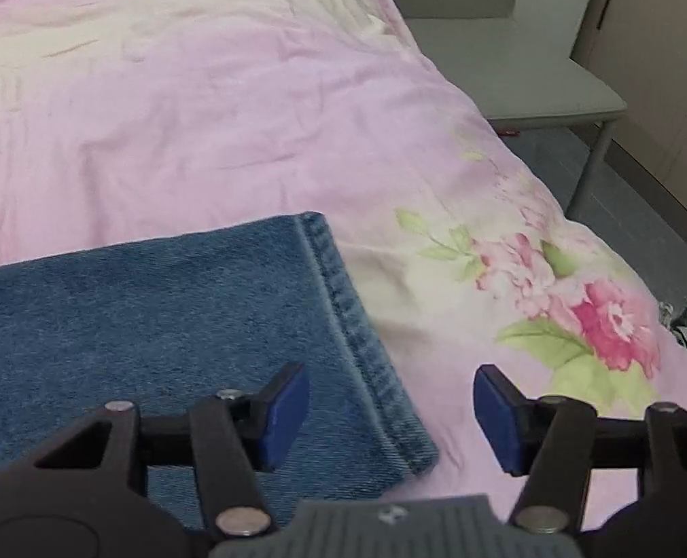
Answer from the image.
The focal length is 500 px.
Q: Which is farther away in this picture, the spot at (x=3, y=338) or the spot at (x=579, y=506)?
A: spot at (x=3, y=338)
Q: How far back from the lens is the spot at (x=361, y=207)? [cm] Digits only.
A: 33.8
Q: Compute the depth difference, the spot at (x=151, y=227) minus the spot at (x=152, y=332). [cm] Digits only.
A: 6.6
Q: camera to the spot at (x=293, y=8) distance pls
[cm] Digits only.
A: 49.7
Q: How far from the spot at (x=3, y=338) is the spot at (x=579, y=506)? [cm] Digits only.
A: 30.2
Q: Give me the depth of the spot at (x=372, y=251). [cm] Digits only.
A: 31.5
